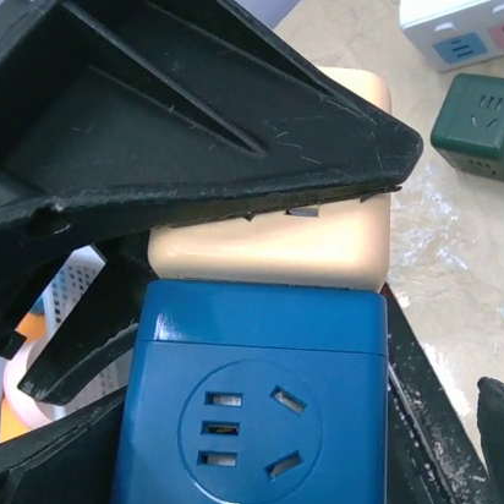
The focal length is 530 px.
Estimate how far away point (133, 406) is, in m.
0.114
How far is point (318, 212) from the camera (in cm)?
12.2
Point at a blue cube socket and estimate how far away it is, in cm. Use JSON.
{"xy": [251, 458], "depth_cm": 11.0}
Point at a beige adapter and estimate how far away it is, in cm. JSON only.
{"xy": [319, 245], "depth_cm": 12.0}
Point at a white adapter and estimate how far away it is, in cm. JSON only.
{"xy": [464, 31], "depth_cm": 38.6}
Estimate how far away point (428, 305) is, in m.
0.422
